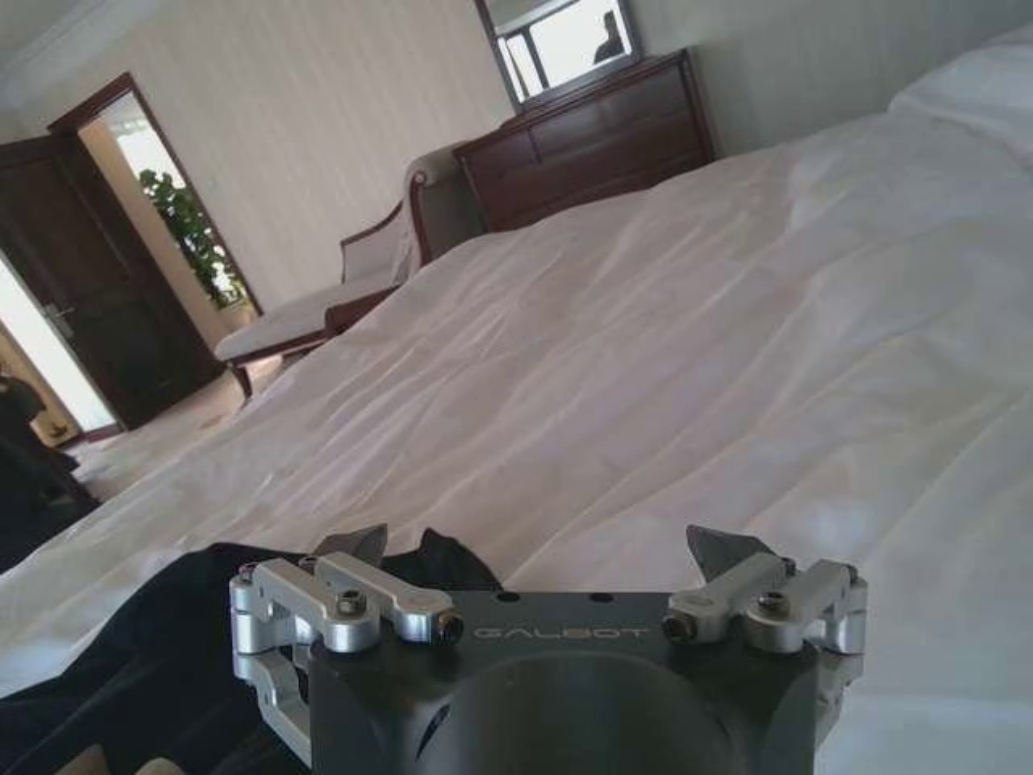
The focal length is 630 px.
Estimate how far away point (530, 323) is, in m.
0.83
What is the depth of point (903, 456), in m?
0.35
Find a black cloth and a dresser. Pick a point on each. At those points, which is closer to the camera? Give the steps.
Black cloth: at (152, 690), depth ≈ 41.4 cm
Dresser: at (625, 133), depth ≈ 276.4 cm
Depths: 41.4 < 276.4
Answer: black cloth
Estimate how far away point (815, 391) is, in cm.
44.7
